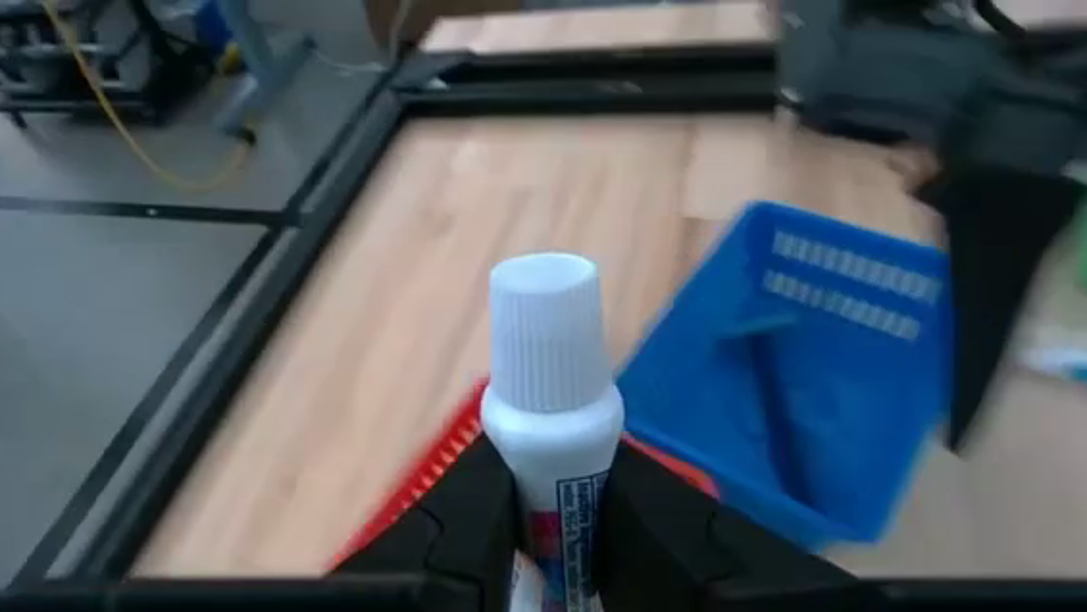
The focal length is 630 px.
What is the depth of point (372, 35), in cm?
252.0
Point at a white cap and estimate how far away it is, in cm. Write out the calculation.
Position in the image: (551, 376)
Endpoints: (493, 331), (603, 331)
Size in the image = 603 − 493 = 110 px
Real size ≈ 1.5 cm
Distance from the camera = focal length × real size ÷ size in the image = 630 × 1.5 ÷ 110 = 8.6 cm
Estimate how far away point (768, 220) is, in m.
0.32
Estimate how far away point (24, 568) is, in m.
1.33
